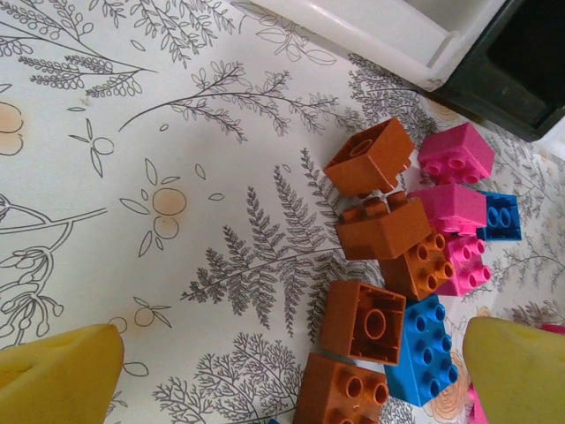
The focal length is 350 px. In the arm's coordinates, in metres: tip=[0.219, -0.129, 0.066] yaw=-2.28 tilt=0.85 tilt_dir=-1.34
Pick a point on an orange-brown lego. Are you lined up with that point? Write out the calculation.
Orange-brown lego: at (340, 393)
Spot straight below the gripper: (217, 321)
Gap right in the image ≈ 0.047 m
Gap up in the image ≈ -0.030 m
Image right, in the arm's axes = (cos(yaw), sin(yaw)) = (cos(-2.28), sin(-2.28)) = (-0.651, -0.759)
Image up, in the arm's axes = (-sin(yaw), cos(yaw)) = (0.759, -0.651)
Move = gap right · image right + gap up · image up = 0.047 · (-0.651, -0.759) + (-0.030) · (0.759, -0.651) = (-0.053, -0.016) m
Target = tip + move = (0.219, -0.129) + (-0.053, -0.016) = (0.166, -0.145) m
Length of the move = √((-0.053)² + (-0.016)²) = 0.055 m
Lined up (within 0.02 m)? 0.055 ≥ 0.02, so no
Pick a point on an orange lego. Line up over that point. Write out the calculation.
Orange lego: at (372, 233)
Spot straight below the gripper: (217, 321)
Gap right in the image ≈ 0.064 m
Gap up in the image ≈ 0.036 m
Image right, in the arm's axes = (cos(yaw), sin(yaw)) = (cos(-2.28), sin(-2.28)) = (-0.651, -0.759)
Image up, in the arm's axes = (-sin(yaw), cos(yaw)) = (0.759, -0.651)
Move = gap right · image right + gap up · image up = 0.064 · (-0.651, -0.759) + 0.036 · (0.759, -0.651) = (-0.014, -0.072) m
Target = tip + move = (0.219, -0.129) + (-0.014, -0.072) = (0.205, -0.201) m
Length of the move = √((-0.014)² + (-0.072)²) = 0.073 m
Lined up before the move (within 0.02 m)? 0.073 ≥ 0.02, so no
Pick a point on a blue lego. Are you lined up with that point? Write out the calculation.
Blue lego: at (425, 371)
Spot straight below the gripper: (217, 321)
Gap right in the image ≈ 0.103 m
Gap up in the image ≈ -0.029 m
Image right, in the arm's axes = (cos(yaw), sin(yaw)) = (cos(-2.28), sin(-2.28)) = (-0.651, -0.759)
Image up, in the arm's axes = (-sin(yaw), cos(yaw)) = (0.759, -0.651)
Move = gap right · image right + gap up · image up = 0.103 · (-0.651, -0.759) + (-0.029) · (0.759, -0.651) = (-0.089, -0.059) m
Target = tip + move = (0.219, -0.129) + (-0.089, -0.059) = (0.130, -0.188) m
Length of the move = √((-0.089)² + (-0.059)²) = 0.107 m
Lined up (within 0.02 m)? 0.107 ≥ 0.02, so no
